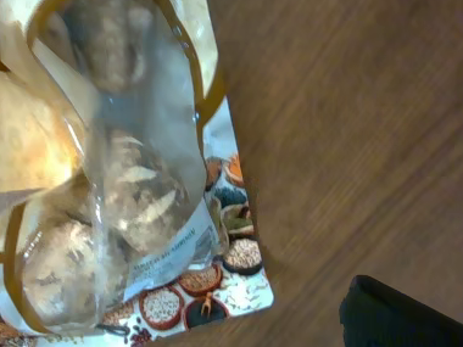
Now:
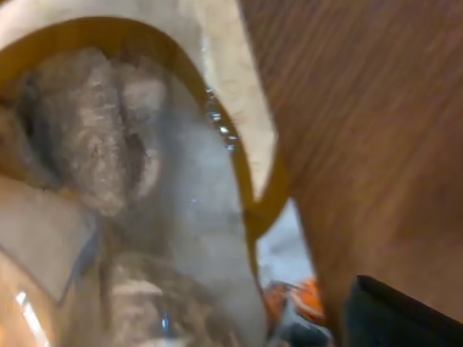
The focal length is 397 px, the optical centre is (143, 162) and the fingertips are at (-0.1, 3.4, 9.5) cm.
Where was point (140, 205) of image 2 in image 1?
[133, 88]
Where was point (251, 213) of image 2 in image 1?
[200, 107]
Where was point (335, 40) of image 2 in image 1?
out of view
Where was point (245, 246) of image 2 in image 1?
[195, 130]
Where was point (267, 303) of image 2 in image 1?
[208, 169]
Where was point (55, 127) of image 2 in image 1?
[86, 31]
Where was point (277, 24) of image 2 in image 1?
out of view
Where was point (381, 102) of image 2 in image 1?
[287, 42]
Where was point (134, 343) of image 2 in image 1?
[126, 167]
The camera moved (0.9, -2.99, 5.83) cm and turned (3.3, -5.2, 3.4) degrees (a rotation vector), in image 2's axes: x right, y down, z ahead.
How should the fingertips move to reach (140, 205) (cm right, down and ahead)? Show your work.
Same point in image 1: (133, 88)
Lens distortion: small
Without the rotation = (133, 88) rotated by (-3.3, 5.2, -3.4) degrees = (165, 111)
Parallax in y = 111 − 205 = -94 px
Pixels from centre = 111 − 162 = -51 px
Depth = (focal length × move down − pixels from centre × move ahead) / parallax = (397 × (-2.99) − (-51) × 5.83) / (-94) = (-1187.03 − (-297.33)) / (-94) = -889.7 / (-94) = 9.5 cm
Right of the camera = (x − centre x) × depth / focal length = (140 − 143) × 9.5 / 397 = -0.1 cm
Down from the camera = (y − centre y) × depth / focal length = (205 − 162) × 9.5 / 397 = 1.0 cm
From the fingertips = (right, down, depth) − fingertips = (-0.1, 1.0, 9.5) − (-0.1, 3.4, 9.5) = (0.0, -2.4, 0.0) cm
Between the fingers? no
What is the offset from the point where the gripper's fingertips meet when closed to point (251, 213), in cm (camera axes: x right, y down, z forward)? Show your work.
Same point in image 1: (200, 107)
Lens distortion: small
Without the rotation = (200, 107) rotated by (-3.3, 5.2, -3.4) degrees = (234, 125)
Parallax in y = 125 − 213 = -88 px
Pixels from centre = 125 − 162 = -37 px
Depth = (focal length × move down − pixels from centre × move ahead) / parallax = (397 × (-2.99) − (-37) × 5.83) / (-88) = (-1187.03 − (-215.71)) / (-88) = -971.32 / (-88) = 11.0 cm
Right of the camera = (x − centre x) × depth / focal length = (251 − 143) × 11.0 / 397 = 3.0 cm
Down from the camera = (y − centre y) × depth / focal length = (213 − 162) × 11.0 / 397 = 1.4 cm
From the fingertips = (right, down, depth) − fingertips = (3.0, 1.4, 11.0) − (-0.1, 3.4, 9.5) = (3.1, -2.0, 1.5) cm
Between the fingers? no
